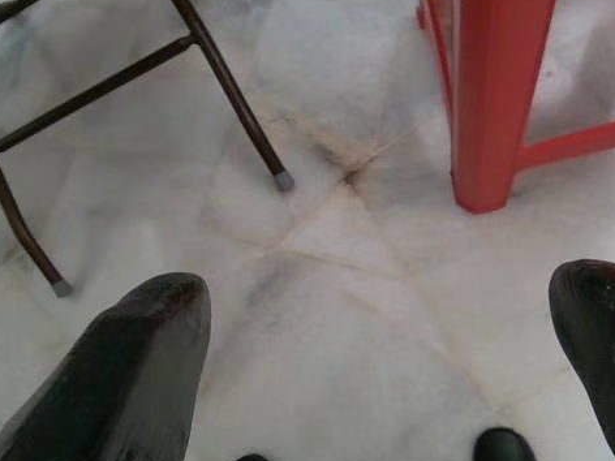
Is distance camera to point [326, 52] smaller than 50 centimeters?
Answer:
No
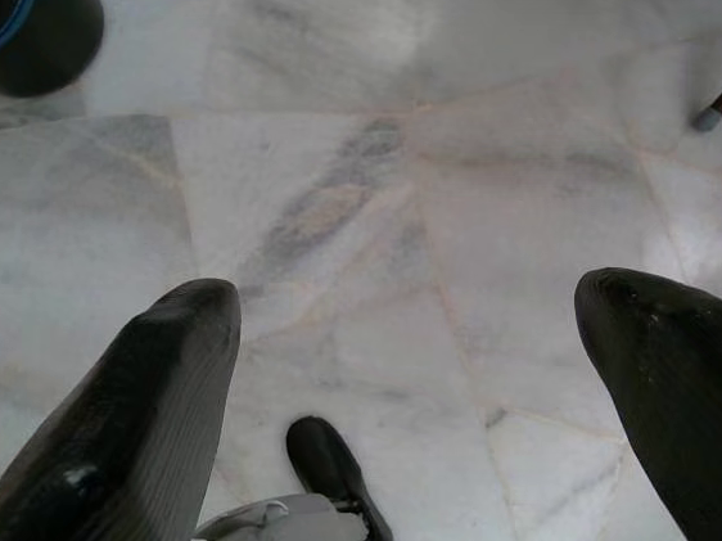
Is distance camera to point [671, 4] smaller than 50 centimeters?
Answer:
No
